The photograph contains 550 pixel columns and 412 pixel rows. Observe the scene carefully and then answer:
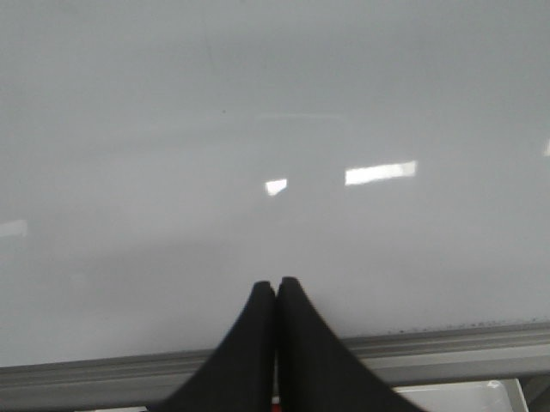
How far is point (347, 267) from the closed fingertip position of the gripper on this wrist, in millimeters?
55

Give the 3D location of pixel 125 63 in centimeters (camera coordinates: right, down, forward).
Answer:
(-6.1, -5.3, 16.8)

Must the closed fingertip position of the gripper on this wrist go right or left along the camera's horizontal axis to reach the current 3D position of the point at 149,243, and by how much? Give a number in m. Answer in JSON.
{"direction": "left", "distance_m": 0.053}

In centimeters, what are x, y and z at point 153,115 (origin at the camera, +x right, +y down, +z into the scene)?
(-5.0, -3.2, 16.8)

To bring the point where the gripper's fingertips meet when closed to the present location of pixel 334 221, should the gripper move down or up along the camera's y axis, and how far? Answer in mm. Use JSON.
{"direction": "up", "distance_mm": 22}

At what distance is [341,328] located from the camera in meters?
0.16

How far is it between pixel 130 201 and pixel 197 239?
32 millimetres

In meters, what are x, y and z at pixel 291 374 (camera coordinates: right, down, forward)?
(0.002, 0.031, 0.075)

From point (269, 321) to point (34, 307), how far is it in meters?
0.13

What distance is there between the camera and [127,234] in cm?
17.3

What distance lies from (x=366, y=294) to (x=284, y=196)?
0.165ft

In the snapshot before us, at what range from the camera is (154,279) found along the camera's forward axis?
0.17m

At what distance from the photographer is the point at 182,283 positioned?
0.561 ft

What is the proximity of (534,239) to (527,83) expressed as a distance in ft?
0.19

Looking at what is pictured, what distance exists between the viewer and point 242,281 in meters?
0.17

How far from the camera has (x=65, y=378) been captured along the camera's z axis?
172mm

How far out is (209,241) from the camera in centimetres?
17.0

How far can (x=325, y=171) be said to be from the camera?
16.8 centimetres

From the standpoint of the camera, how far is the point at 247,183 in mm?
169

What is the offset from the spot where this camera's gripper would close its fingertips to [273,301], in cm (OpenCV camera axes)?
(-0.2, -0.7, -1.8)

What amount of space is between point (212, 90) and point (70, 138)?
0.197 feet

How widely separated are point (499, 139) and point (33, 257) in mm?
191
